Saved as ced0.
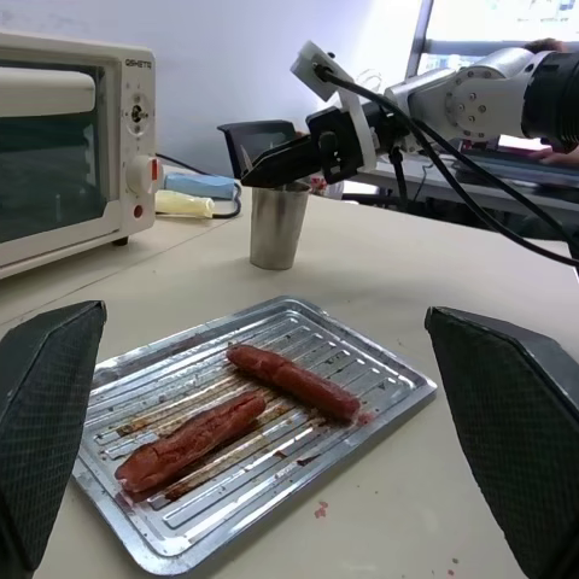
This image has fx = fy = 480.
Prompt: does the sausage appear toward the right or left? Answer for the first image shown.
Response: left

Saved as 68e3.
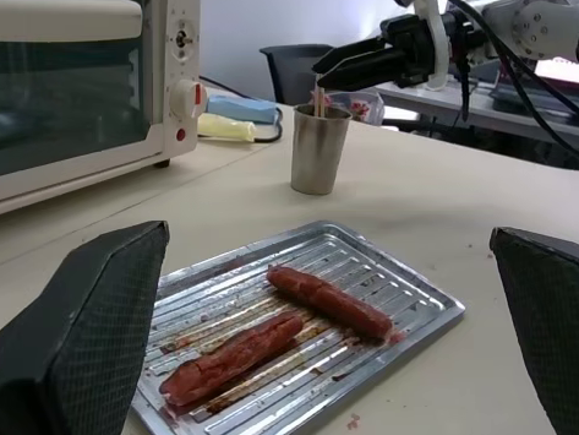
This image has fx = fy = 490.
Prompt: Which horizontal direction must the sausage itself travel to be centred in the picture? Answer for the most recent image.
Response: right

